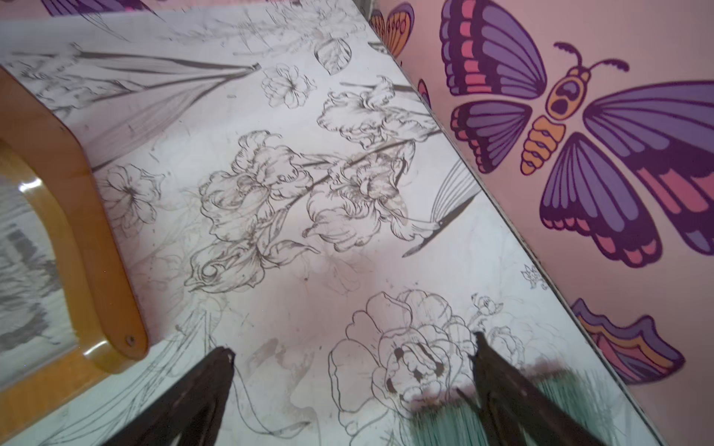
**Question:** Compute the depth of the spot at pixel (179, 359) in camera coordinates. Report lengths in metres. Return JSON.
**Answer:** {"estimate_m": 0.155}

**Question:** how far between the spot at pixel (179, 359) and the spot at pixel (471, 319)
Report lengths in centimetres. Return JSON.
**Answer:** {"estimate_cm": 20.0}

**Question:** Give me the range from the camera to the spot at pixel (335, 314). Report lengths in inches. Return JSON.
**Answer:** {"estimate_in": 7.0}

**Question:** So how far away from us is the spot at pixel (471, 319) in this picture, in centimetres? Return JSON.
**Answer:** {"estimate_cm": 18.9}

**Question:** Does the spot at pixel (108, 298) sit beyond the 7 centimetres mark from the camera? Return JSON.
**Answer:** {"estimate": true}

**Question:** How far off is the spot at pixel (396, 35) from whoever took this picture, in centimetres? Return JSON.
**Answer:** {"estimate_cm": 37.1}

